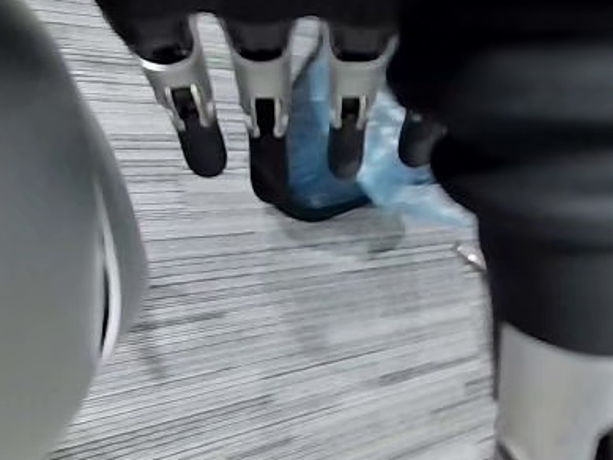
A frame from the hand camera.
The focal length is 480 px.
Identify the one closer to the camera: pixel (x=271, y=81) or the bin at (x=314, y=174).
pixel (x=271, y=81)

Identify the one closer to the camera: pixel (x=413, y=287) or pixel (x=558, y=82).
pixel (x=558, y=82)

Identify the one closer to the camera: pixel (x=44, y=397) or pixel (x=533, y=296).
pixel (x=533, y=296)

